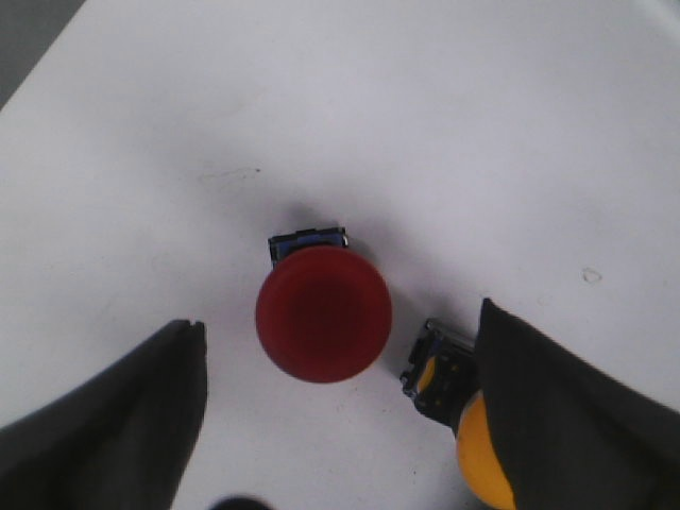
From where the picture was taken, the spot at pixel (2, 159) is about 206 millimeters away.
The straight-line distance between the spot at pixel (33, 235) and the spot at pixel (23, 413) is 73 millimeters.
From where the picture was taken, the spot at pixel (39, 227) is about 209 millimeters away.
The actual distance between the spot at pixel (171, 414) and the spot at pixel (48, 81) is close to 167 millimeters.
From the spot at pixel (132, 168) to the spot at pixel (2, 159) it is 49 millimeters.
